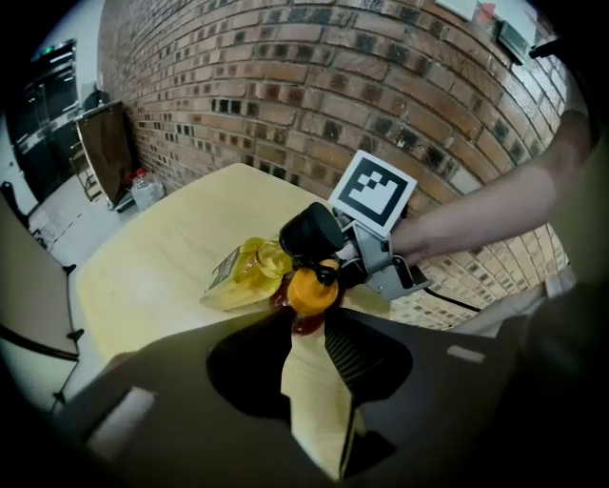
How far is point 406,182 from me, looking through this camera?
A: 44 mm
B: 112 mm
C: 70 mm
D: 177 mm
B
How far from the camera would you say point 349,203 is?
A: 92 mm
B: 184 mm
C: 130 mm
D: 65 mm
C
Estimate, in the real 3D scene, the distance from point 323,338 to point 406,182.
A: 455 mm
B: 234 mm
B
